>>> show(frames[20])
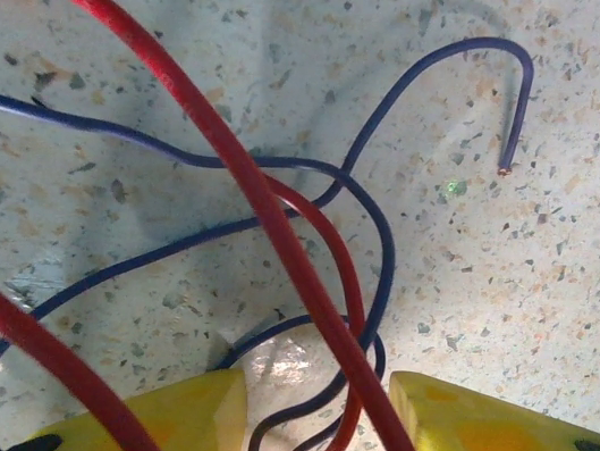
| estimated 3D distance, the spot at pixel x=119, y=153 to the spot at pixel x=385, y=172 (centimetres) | 4.9 |
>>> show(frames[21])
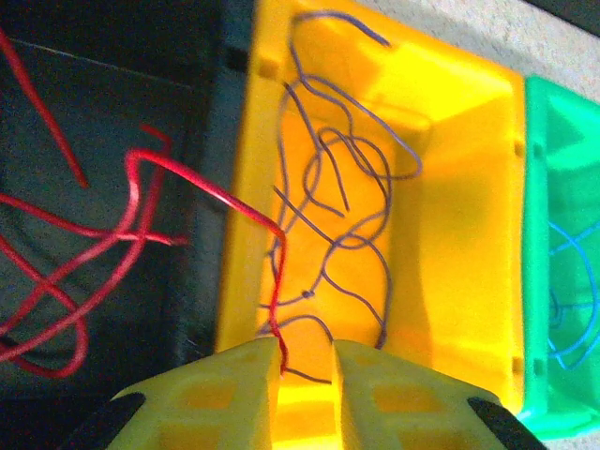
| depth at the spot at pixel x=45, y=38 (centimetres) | 14.6 |
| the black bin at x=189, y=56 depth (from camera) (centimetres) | 14.9 |
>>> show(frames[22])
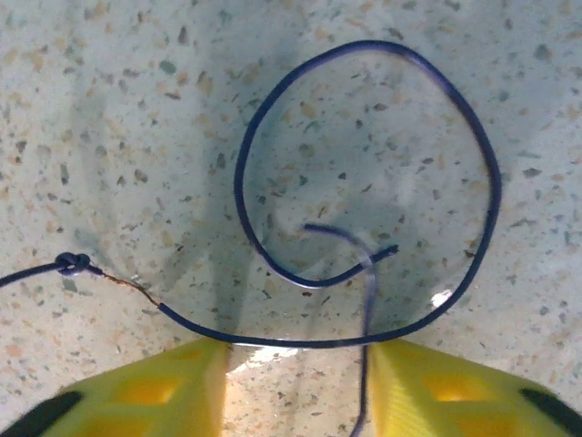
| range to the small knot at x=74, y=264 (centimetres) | 8.7 |
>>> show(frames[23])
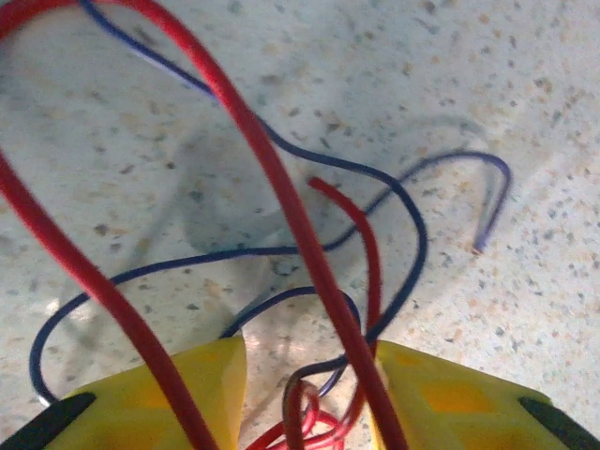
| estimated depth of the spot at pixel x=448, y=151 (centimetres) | 9.0 |
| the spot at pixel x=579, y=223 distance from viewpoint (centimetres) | 11.3 |
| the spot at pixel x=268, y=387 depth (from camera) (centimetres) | 10.0 |
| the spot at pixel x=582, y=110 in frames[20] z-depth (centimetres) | 10.2 |
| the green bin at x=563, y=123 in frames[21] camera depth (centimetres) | 17.4 |
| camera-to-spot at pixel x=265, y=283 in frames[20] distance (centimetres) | 8.7 |
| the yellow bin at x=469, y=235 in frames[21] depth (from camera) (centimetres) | 16.1 |
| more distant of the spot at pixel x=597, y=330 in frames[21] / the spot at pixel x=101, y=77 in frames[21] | spot at pixel x=597, y=330 in frames[21] |
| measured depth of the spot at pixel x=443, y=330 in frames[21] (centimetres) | 16.7 |
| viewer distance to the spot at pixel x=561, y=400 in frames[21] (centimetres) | 21.4 |
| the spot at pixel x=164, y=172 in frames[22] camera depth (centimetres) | 8.1 |
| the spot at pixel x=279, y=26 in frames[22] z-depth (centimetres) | 7.2 |
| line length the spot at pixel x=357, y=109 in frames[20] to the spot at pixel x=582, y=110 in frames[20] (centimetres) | 6.0 |
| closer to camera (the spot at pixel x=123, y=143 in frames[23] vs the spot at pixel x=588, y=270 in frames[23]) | spot at pixel x=123, y=143 in frames[23] |
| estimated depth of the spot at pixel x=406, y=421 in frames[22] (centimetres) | 6.2 |
